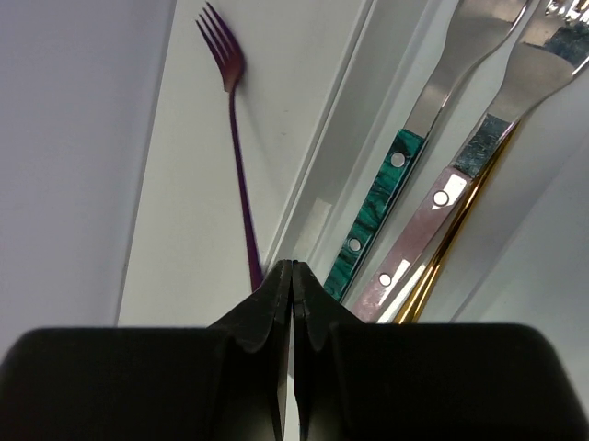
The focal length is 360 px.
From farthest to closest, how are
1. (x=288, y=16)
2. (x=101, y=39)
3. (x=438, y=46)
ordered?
(x=101, y=39) > (x=288, y=16) > (x=438, y=46)

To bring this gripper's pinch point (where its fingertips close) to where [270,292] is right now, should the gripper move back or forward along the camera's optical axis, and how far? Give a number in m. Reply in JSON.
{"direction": "back", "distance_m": 0.044}

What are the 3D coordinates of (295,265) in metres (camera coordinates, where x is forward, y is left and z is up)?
(0.135, -0.002, -0.017)

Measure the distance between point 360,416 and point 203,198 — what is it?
0.848 feet

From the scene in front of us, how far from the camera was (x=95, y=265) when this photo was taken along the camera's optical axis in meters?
0.39

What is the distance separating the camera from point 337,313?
0.09 metres

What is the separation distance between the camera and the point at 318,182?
0.549 ft

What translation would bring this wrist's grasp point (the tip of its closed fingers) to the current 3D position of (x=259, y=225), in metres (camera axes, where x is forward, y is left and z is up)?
(0.090, 0.021, 0.017)

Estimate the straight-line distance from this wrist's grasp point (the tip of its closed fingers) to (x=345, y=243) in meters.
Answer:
0.04

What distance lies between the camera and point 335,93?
0.14 metres

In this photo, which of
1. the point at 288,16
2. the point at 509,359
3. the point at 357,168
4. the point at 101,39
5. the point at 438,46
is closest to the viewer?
the point at 509,359

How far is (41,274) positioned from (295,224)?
30.2cm

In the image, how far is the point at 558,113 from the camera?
0.13m

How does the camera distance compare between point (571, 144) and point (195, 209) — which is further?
point (195, 209)

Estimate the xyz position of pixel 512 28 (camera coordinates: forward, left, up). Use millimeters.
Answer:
(130, -80, 69)

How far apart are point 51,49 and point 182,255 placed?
0.18 meters

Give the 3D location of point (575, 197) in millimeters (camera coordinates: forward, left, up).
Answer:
(127, -101, 8)

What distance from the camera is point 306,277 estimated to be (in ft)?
0.40

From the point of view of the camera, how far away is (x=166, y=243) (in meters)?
0.32

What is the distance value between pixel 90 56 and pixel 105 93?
3.0cm

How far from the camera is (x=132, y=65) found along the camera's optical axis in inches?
11.64

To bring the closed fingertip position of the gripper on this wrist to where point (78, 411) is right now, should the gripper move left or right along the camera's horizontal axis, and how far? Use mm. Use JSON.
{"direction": "left", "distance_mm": 18}

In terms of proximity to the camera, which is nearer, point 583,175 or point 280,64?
point 583,175

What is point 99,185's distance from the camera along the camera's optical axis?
33.7 centimetres

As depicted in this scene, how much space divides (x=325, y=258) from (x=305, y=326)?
11.8 cm

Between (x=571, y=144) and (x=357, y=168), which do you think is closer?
(x=571, y=144)

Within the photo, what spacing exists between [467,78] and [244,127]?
0.451 feet
